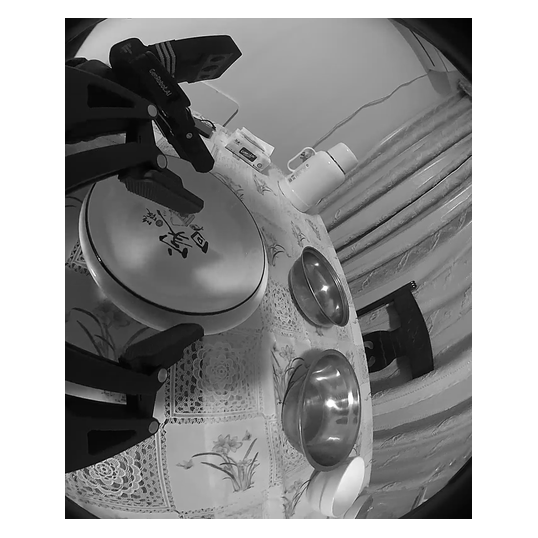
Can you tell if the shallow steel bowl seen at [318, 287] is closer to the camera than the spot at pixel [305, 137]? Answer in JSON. {"result": true}
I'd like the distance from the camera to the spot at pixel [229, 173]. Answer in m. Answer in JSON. {"result_m": 0.363}
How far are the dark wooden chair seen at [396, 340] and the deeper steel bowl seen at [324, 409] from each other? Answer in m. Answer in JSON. {"result_m": 0.534}
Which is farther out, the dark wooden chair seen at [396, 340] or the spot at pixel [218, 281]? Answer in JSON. {"result": "dark wooden chair seen at [396, 340]"}
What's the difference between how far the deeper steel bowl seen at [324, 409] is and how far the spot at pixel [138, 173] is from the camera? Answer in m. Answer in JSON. {"result_m": 0.143}
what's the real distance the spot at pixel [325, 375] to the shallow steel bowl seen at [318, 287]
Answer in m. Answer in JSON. {"result_m": 0.167}
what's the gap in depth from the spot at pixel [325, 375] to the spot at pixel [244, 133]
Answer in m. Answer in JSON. {"result_m": 0.202}
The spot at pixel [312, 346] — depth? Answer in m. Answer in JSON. {"result_m": 0.277}
